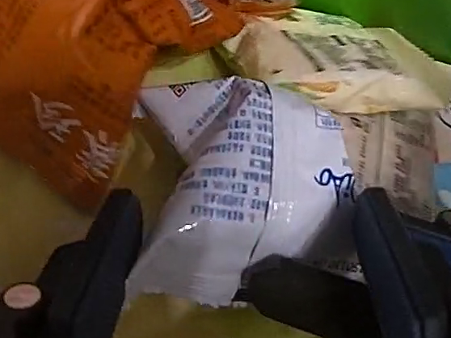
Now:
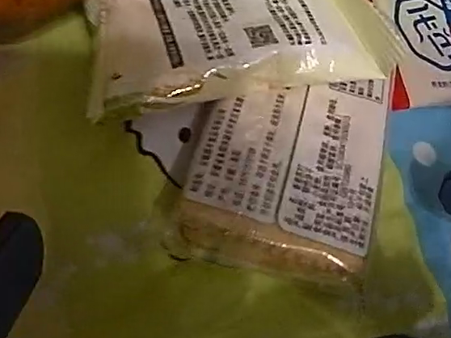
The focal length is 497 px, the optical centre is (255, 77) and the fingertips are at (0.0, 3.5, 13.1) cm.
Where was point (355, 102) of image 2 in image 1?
[412, 148]
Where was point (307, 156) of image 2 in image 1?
[386, 182]
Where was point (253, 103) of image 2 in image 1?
[348, 140]
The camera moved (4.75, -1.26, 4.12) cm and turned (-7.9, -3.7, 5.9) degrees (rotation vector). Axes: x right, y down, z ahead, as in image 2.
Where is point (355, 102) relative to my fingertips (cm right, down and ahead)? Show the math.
Same point in image 1: (412, 148)
Lens distortion: too large to triangulate
Estimated depth ~ 15.1 cm
Right of the camera = (x - centre x) * depth / focal length = (355 - 255) * 15.1 / 497 = 3.0 cm
Down from the camera = (y - centre y) * depth / focal length = (102 - 77) * 15.1 / 497 = 0.8 cm
Offset = (right, down, depth) - fingertips = (3.0, 0.8, 15.1) - (0.0, 3.5, 13.1) = (3.0, -2.7, 2.0) cm
Between the fingers? no
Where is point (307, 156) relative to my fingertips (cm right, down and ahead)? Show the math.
Same point in image 1: (386, 182)
Lens distortion: small
With the camera's turn undone = (386, 182) rotated by (7.9, 3.7, -5.9) degrees = (425, 98)
Shift in x = 425 - 307 = 118 px
Pixels from centre = 425 - 255 = 170 px
Depth = (focal length * move right - pixels from centre * move ahead) / shift = (497 * 4.75 - 170 * 4.12) / 118 = (2360.75 - 700.4) / 118 = 1660.35 / 118 = 14.1 cm
Right of the camera = (x - centre x) * depth / focal length = (307 - 255) * 14.1 / 497 = 1.5 cm
Down from the camera = (y - centre y) * depth / focal length = (156 - 77) * 14.1 / 497 = 2.2 cm
Offset = (right, down, depth) - fingertips = (1.5, 2.2, 14.1) - (0.0, 3.5, 13.1) = (1.5, -1.3, 1.0) cm
Between the fingers? maybe
